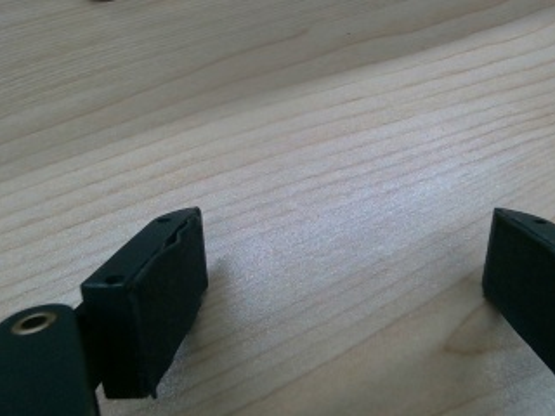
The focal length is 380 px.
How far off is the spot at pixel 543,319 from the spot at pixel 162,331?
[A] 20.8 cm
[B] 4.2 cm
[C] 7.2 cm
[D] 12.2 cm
[C] 7.2 cm
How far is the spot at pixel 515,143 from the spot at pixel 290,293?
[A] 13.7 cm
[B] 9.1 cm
[B] 9.1 cm
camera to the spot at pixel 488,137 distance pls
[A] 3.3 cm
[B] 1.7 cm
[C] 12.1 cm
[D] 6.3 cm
[C] 12.1 cm
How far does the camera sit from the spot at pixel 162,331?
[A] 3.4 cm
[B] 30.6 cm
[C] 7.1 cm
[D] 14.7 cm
[C] 7.1 cm
